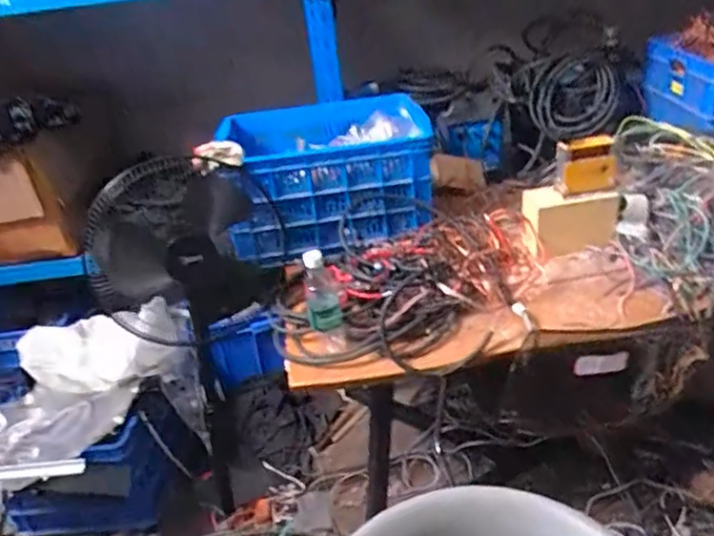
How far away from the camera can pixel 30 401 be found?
1.670 meters

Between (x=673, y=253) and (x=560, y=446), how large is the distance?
2.447 ft

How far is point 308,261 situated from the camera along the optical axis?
3.816ft

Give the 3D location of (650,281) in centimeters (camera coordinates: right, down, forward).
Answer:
(67.0, 3.1, 135.6)

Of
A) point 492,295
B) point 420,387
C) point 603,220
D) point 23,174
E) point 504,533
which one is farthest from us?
point 420,387

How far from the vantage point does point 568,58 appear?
193.8cm

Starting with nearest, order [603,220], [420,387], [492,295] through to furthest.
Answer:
[492,295] → [603,220] → [420,387]

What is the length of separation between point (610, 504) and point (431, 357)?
0.912m

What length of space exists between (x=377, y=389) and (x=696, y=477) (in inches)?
39.64

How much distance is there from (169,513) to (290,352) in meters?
0.966

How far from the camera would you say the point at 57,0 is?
1.532m

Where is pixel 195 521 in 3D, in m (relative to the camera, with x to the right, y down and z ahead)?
(-0.500, 0.789, 1.943)

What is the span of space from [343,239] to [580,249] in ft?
1.919

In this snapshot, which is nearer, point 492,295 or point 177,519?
point 492,295

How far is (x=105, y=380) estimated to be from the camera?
1766 mm

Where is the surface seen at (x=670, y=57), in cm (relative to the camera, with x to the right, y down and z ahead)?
(97.0, -65.1, 183.5)

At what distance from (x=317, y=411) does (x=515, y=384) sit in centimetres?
94.3

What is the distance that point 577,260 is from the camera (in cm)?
144.5

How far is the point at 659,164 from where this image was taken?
160.4cm

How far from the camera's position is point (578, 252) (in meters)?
1.454

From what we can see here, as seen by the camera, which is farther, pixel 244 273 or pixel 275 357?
pixel 275 357

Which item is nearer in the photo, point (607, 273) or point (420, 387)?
point (607, 273)

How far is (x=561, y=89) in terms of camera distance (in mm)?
1979
